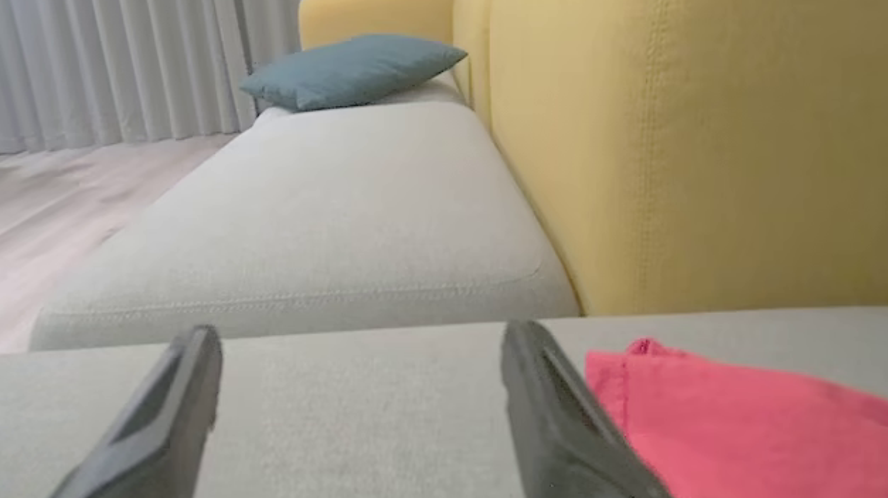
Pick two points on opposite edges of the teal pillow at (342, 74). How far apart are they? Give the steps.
Real size ≈ 52.5 cm
Edges: (256, 97), (452, 47)
Size in pixels = √((452 − 256)² + (97 − 47)²) = 202 px
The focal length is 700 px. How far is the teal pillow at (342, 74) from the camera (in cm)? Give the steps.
Depth = focal length × real size ÷ size in pixels = 700 × 52.5 ÷ 202 = 181.9 cm
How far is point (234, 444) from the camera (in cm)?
35.1
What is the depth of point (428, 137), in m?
1.193
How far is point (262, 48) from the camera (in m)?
3.723
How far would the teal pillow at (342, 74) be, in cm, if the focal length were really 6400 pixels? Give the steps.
Depth = focal length × real size ÷ size in pixels = 6400 × 52.5 ÷ 202 = 1663.4 cm
